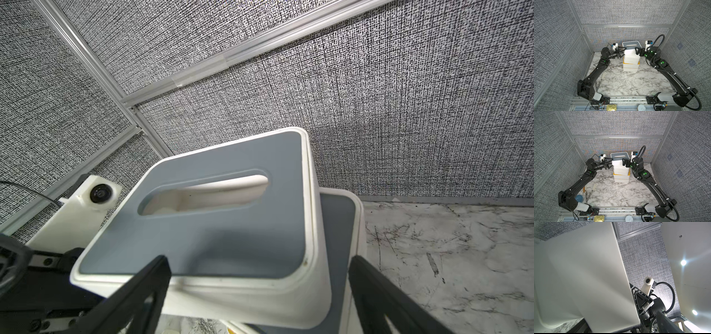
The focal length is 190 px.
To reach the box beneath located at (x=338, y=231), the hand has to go right.
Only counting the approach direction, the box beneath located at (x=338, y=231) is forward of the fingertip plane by 4.7 centimetres.
